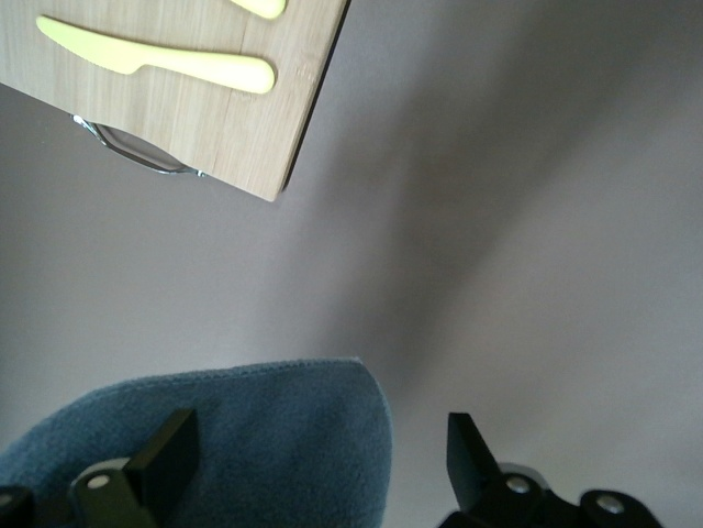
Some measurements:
Q: sideways move needed to align with the grey cloth seen at (x=297, y=435) in mm?
A: 11 to the left
Q: in gripper frame, up/down to the grey cloth seen at (x=297, y=435) in mm?
A: 4 down
